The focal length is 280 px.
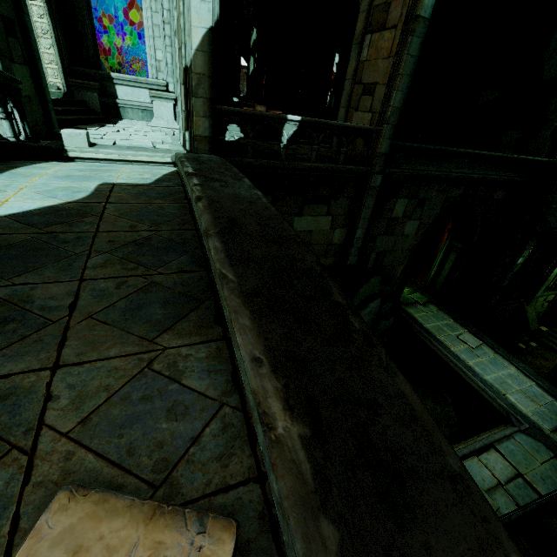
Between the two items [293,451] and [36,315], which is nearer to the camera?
[293,451]

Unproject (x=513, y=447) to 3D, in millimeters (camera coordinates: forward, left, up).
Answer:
(8828, -7435, -5366)

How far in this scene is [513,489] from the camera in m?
7.78

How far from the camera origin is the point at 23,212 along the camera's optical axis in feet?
8.97

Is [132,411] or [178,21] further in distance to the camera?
[178,21]

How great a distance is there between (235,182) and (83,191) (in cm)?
186

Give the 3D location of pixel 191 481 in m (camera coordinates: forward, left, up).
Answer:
(1.21, 0.38, -0.88)

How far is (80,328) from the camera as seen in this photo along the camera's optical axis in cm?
170

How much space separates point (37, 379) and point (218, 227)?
1.48 meters

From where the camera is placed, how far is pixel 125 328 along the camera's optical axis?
1.75 m

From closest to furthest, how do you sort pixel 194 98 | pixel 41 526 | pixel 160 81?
pixel 41 526 → pixel 194 98 → pixel 160 81

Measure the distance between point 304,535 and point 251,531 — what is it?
0.34 metres

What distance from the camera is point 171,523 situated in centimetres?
100

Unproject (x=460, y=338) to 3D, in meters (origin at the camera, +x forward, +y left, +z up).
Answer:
(13.08, -8.56, -2.80)

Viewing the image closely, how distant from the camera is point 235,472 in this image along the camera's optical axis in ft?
4.14

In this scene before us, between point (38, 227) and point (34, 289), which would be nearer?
point (34, 289)

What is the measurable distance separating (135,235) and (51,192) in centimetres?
154

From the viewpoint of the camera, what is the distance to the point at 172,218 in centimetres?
310

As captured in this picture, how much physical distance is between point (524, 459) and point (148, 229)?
1217cm

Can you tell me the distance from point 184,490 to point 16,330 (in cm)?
135

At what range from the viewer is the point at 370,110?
9164mm

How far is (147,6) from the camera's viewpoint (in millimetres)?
9828

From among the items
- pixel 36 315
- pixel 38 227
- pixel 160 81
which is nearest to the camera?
pixel 36 315
